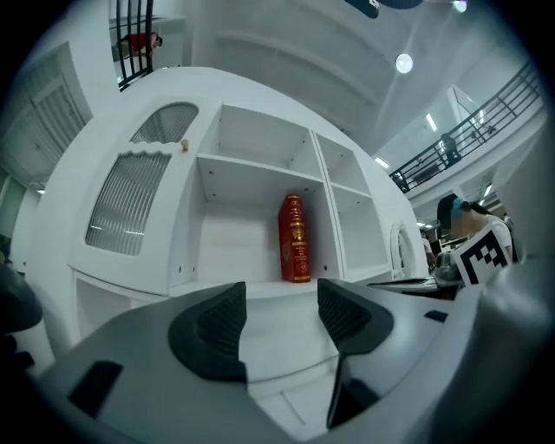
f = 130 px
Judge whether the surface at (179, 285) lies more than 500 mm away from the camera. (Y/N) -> N
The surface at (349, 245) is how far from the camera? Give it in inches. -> Looks like 24.2 in.
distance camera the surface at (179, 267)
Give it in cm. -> Depth: 23.2 cm.
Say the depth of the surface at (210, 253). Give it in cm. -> About 43.1 cm from the camera.
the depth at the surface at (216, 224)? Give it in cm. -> About 47.3 cm from the camera.
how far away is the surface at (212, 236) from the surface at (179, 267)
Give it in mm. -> Approximately 228 mm.
